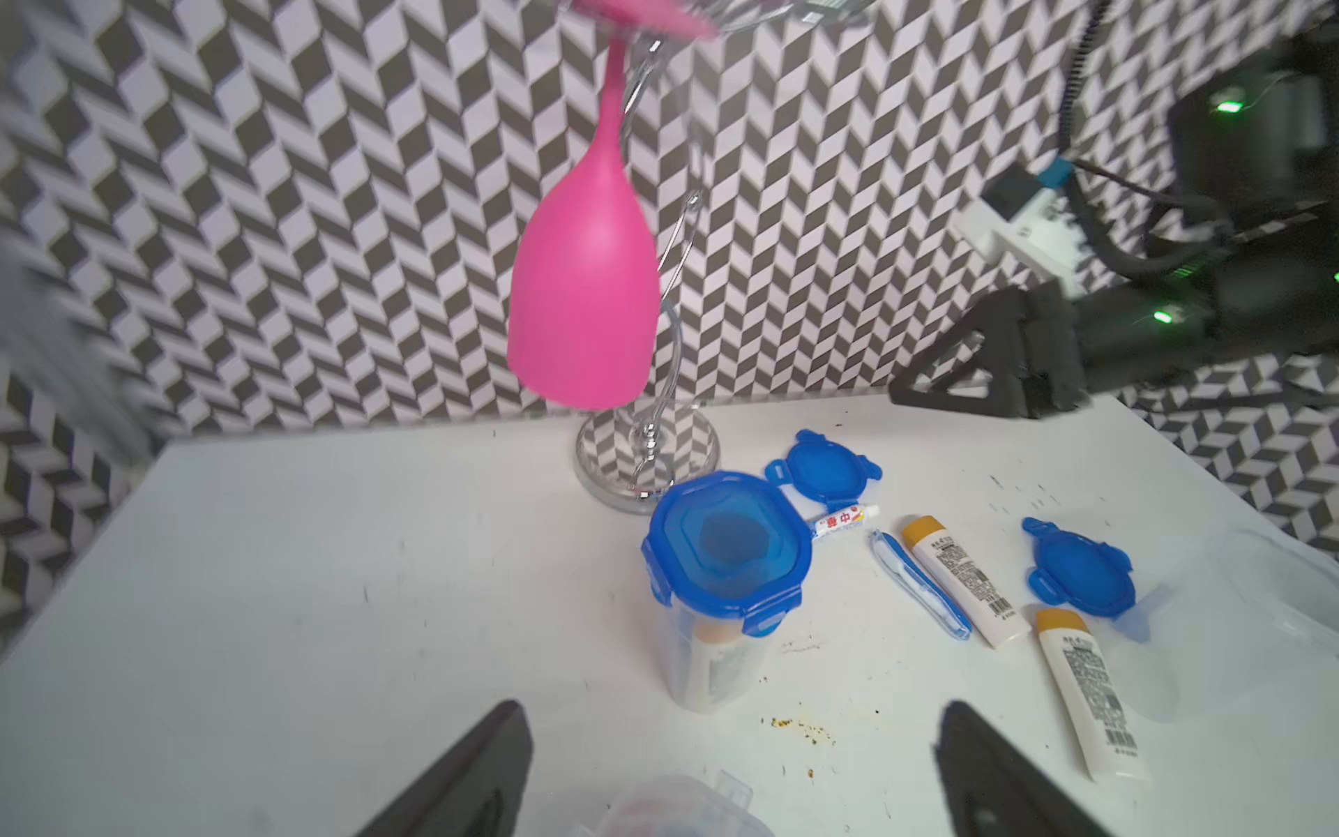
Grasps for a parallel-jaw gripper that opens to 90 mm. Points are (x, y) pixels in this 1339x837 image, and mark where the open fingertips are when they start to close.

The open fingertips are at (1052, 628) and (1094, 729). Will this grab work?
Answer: No

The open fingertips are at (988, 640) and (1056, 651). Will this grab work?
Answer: No

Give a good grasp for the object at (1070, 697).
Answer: [[1025, 666], [1118, 684]]

